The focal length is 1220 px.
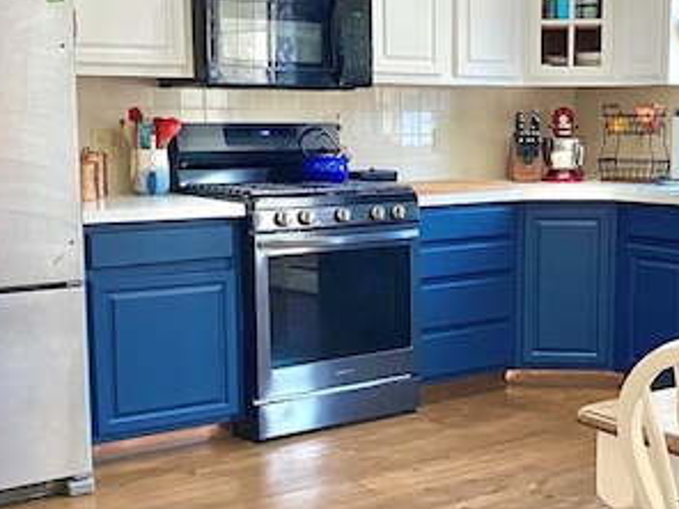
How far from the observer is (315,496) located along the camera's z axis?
3730 mm

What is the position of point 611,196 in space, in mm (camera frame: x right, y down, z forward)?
(1107, -241, 4923)

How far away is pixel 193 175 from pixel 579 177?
68.9 inches

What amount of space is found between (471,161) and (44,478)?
2626 millimetres

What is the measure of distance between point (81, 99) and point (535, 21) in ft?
6.50

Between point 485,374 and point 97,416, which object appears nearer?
point 97,416

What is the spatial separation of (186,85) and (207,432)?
1288 mm

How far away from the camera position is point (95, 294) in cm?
396

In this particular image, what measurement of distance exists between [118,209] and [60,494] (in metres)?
0.91

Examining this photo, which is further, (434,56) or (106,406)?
(434,56)

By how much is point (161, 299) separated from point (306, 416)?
0.71 metres

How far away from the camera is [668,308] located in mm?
4734

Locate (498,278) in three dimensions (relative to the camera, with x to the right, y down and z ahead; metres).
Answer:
(0.65, 0.10, 4.98)

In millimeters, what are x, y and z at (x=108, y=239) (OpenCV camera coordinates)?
(-716, -43, 3964)

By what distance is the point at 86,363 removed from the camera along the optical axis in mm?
3814

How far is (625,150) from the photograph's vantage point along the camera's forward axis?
18.5 ft

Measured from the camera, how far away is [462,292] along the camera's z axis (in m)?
4.87

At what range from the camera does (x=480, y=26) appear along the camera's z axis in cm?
521

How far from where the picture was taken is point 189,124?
478 centimetres

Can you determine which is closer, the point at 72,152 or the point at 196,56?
the point at 72,152

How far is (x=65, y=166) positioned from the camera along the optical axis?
12.1ft
